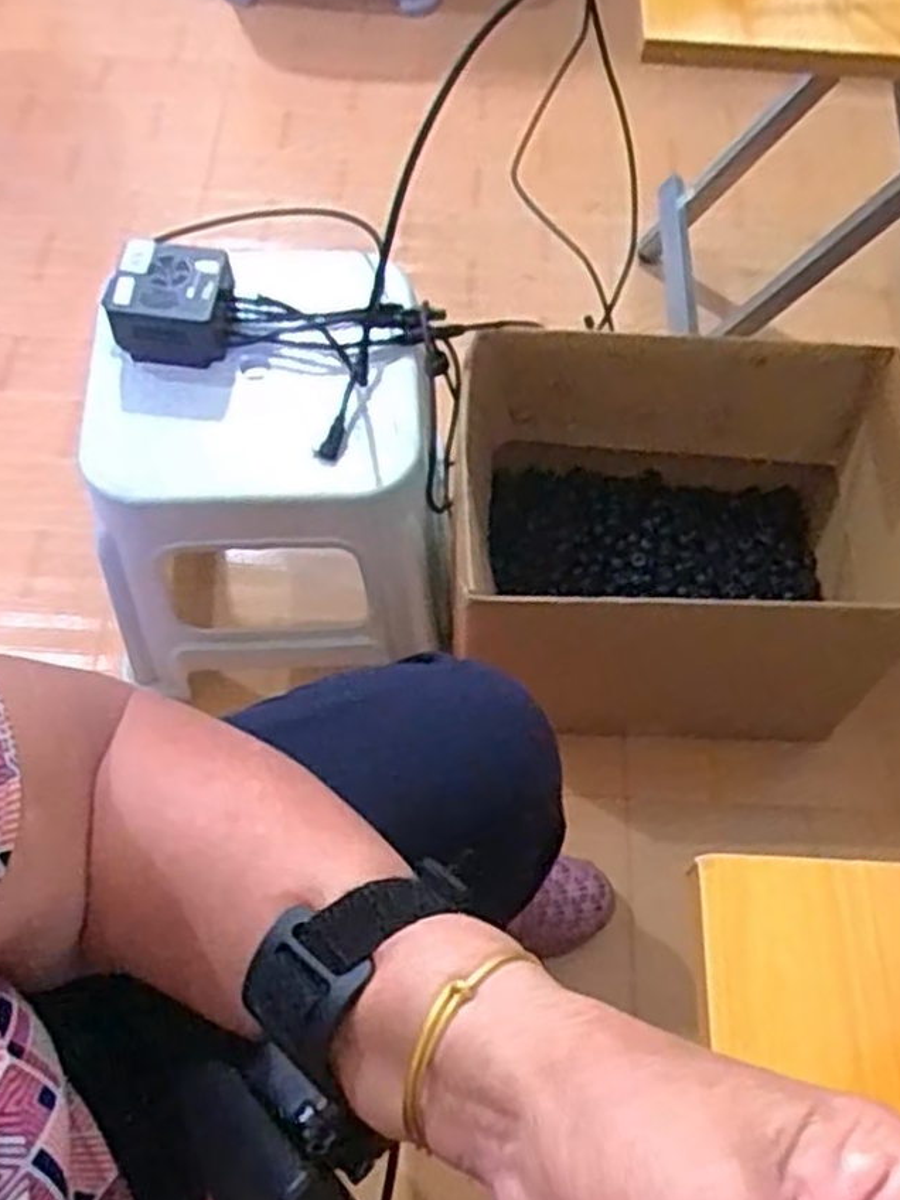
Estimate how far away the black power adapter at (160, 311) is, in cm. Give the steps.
Endpoints: (101, 303), (234, 303)
Physical span ≈ 9.8 cm
Apparent span = 234 - 101 = 133 px
Focal length ≈ 990 px
Depth = focal length · physical span / apparent span = 990 · 9.8 / 133 = 72.9 cm
